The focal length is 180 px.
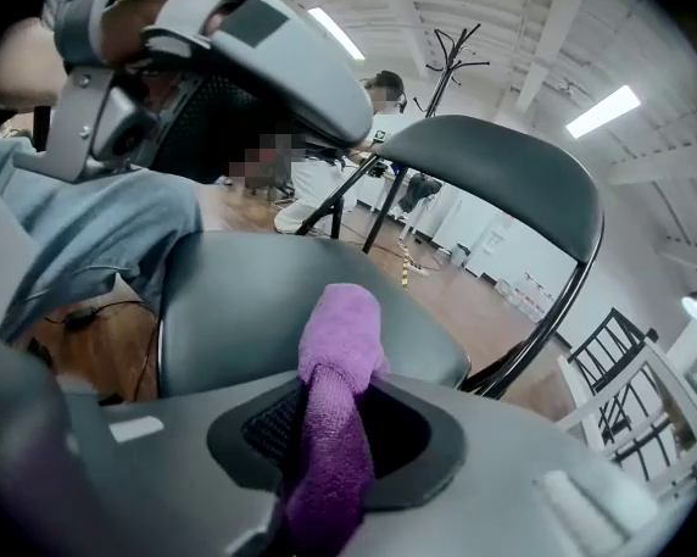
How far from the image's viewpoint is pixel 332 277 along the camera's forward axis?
0.955 feet

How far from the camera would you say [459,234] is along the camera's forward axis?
261.4 cm

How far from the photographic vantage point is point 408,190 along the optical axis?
2079mm

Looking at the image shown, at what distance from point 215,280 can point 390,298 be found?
0.869ft

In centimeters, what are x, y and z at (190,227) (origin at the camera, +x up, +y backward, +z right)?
(8.0, -22.5, -24.3)

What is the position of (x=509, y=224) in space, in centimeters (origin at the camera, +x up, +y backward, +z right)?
(81.5, -224.5, 246.1)

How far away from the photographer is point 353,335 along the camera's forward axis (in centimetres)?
9.8

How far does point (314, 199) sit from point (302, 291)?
3.720ft

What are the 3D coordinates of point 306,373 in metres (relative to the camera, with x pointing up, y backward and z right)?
(-0.048, -0.085, -0.021)

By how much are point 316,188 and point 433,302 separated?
3.779ft

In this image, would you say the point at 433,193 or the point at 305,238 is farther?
the point at 433,193

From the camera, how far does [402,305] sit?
1.018 ft

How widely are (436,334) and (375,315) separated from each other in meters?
0.217

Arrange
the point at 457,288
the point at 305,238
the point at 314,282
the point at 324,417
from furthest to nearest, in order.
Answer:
1. the point at 457,288
2. the point at 305,238
3. the point at 314,282
4. the point at 324,417

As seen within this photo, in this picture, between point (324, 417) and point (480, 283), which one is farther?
point (480, 283)

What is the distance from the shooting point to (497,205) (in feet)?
0.761

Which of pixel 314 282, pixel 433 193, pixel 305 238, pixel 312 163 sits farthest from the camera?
pixel 433 193

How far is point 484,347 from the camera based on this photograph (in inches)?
41.58

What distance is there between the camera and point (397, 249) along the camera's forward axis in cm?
199.0

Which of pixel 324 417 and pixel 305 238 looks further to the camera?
pixel 305 238

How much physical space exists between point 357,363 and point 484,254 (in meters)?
3.219

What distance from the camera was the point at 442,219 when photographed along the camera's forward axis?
2.806m

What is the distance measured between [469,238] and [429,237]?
66.6 cm
